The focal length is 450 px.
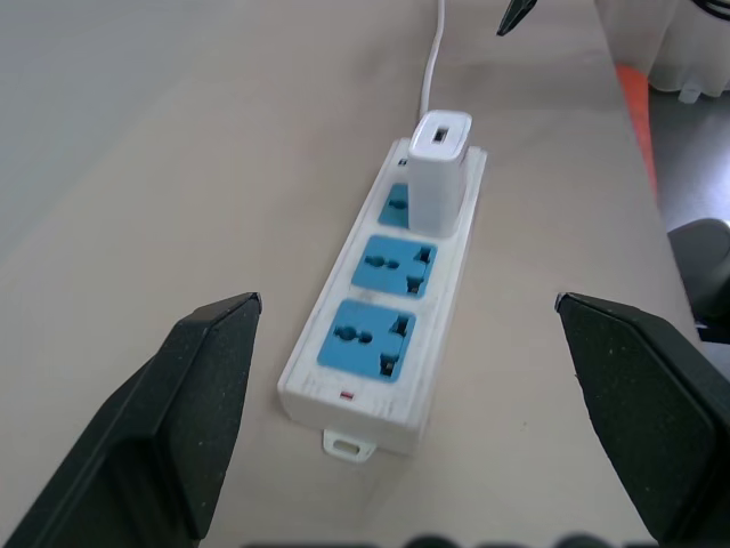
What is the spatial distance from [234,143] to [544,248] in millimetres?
216

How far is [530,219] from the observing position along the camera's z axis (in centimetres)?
25.5

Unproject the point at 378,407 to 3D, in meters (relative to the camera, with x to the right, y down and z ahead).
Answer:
(0.005, 0.047, 0.162)

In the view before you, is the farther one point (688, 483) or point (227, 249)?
point (227, 249)

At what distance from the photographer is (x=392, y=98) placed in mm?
343

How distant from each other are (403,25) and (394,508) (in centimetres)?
41.2

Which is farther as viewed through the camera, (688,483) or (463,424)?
(463,424)

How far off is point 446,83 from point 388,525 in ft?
1.02

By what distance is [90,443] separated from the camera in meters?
0.06

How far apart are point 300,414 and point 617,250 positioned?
0.18 m

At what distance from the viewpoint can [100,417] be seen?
61 millimetres

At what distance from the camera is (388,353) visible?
17.3 centimetres

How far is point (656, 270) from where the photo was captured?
0.749ft

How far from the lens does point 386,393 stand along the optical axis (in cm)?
16.4

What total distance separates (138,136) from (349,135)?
0.514 ft

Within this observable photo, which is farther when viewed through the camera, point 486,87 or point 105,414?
point 486,87

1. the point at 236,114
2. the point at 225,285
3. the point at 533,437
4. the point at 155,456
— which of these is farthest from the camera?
the point at 236,114

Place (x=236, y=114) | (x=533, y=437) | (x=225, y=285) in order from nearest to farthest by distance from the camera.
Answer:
(x=533, y=437)
(x=225, y=285)
(x=236, y=114)

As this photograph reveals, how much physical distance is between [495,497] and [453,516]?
0.02 m

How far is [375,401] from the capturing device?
163 millimetres

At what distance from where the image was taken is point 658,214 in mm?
252

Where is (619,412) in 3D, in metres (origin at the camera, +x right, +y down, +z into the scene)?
(0.045, 0.024, 0.079)

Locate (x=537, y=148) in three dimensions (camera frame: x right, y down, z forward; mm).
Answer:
(115, -84, 297)
